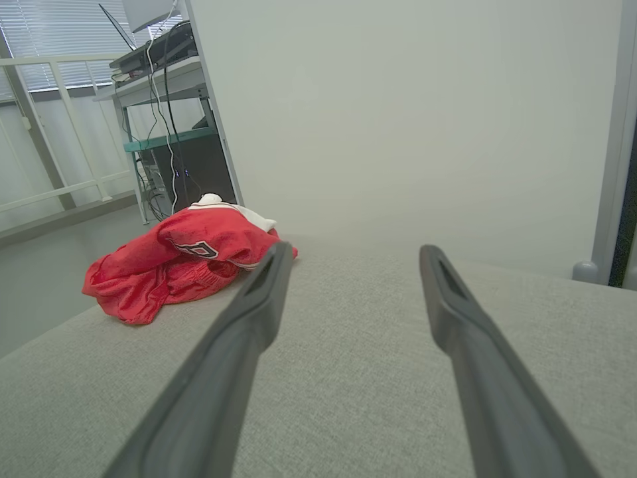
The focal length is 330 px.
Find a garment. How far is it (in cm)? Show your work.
Location: (169, 266)
Endpoints: (158, 223), (204, 297)
Size in the image = √((204 − 158)² + (297 − 223)²) = 87 px
Physical size ≈ 10.4 cm
Depth = focal length × physical size ÷ size in the image = 330 × 10.4 ÷ 87 = 39.4 cm
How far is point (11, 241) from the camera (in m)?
1.929
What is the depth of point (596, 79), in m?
0.482
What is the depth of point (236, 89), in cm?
91.2
